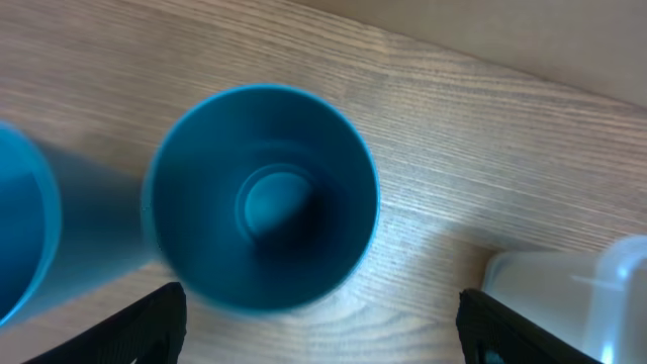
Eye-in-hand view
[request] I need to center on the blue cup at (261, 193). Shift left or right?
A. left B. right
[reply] A
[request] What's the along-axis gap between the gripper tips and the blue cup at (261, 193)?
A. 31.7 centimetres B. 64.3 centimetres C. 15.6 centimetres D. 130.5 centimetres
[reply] C
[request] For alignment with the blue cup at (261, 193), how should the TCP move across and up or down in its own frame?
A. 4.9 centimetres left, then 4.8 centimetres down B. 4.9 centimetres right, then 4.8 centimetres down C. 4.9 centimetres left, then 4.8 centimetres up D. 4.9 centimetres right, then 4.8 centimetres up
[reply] A
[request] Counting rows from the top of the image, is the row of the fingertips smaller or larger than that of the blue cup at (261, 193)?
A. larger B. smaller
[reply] A
